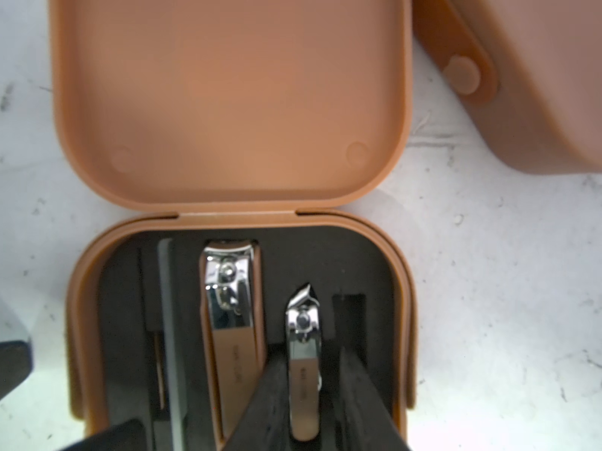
### If someone slid the brown case at (228, 98) over to the large clipper at (233, 324), would it travel up or down in the frame? Format: JSON
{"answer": "down"}

### Along the image's horizontal axis, which side of the brown case at (228, 98) do the jaws fall on? Format: JSON
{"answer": "right"}

### What's the sideways direction that gets the gripper in line with the large clipper at (233, 324)? Format: JSON
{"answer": "left"}

### Is a 2.8 in forward movement of the gripper going to overshoot the brown case at (228, 98) with the fingertips? Format: JSON
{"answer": true}

### If the robot picked up the brown case at (228, 98) and carried it over to the small clipper at (303, 367), would it move up or down in the image? Format: JSON
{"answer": "down"}

